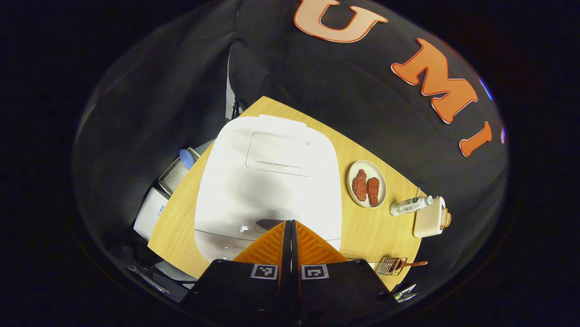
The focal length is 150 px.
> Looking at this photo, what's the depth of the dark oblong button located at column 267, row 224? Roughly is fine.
It's 18 centimetres away.
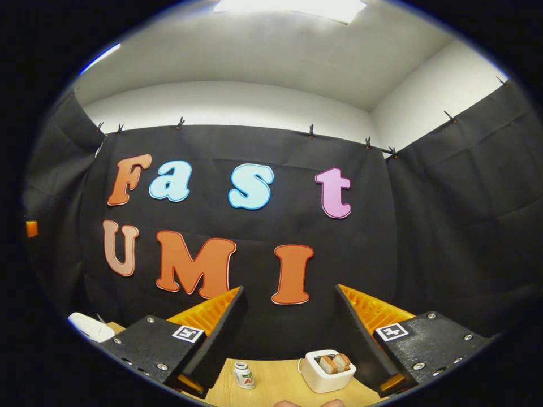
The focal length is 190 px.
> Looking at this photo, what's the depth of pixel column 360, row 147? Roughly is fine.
It's 102 centimetres away.
